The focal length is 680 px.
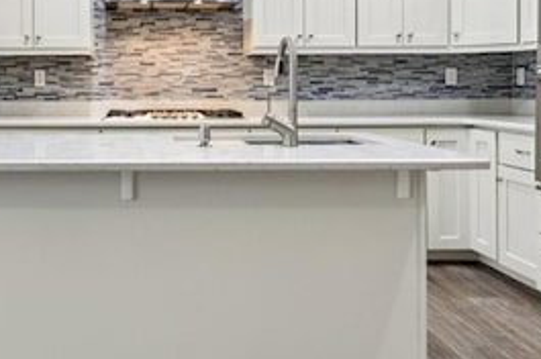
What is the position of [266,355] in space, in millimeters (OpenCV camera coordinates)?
(-31, 592, 2460)

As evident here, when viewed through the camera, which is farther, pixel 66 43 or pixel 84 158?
pixel 66 43

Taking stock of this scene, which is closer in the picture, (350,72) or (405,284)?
(405,284)

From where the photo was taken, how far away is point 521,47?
4444 mm

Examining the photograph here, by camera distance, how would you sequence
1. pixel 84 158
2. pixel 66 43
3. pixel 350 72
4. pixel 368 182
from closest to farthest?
1. pixel 84 158
2. pixel 368 182
3. pixel 66 43
4. pixel 350 72

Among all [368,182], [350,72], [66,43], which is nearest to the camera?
[368,182]

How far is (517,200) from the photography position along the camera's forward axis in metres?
4.13

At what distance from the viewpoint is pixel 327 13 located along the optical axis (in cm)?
455

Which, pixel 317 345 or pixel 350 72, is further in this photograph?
pixel 350 72

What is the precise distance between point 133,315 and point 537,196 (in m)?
2.41

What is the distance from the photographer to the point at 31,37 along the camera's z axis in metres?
4.14

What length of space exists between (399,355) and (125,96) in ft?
9.28

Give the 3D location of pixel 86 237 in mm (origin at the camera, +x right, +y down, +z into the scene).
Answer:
(-626, 201, 2294)

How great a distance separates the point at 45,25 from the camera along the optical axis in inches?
163

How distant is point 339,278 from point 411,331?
0.31 metres

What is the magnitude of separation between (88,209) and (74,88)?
2561 mm

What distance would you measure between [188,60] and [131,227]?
104 inches

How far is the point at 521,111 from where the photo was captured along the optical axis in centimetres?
502

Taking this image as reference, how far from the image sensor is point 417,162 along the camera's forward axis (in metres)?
2.23

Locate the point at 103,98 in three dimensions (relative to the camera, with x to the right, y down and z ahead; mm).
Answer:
(-1176, -563, 4673)

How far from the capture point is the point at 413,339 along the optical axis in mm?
2557

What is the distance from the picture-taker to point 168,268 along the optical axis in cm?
236

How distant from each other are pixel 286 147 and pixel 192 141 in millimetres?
398
